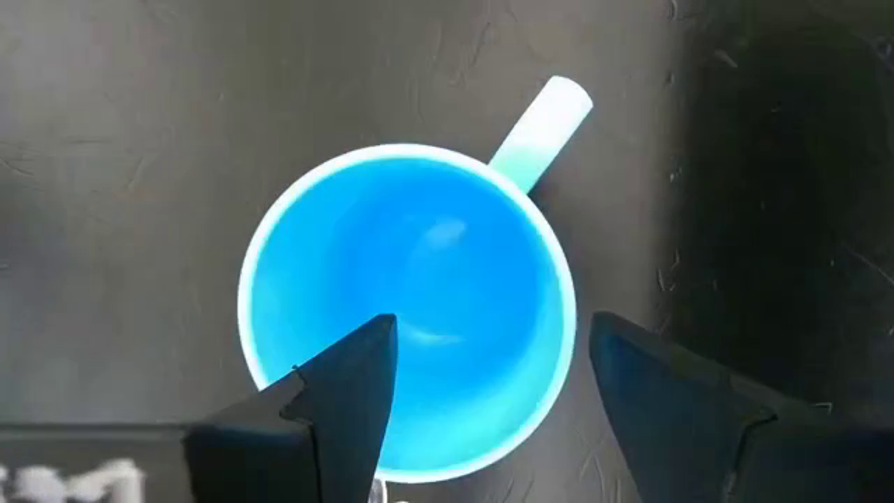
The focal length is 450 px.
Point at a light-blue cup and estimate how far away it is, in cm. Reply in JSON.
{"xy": [405, 232], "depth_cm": 19.6}
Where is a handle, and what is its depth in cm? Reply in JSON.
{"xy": [560, 106], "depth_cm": 11.7}
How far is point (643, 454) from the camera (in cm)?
8.2
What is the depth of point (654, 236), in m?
0.194
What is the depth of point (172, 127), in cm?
21.2
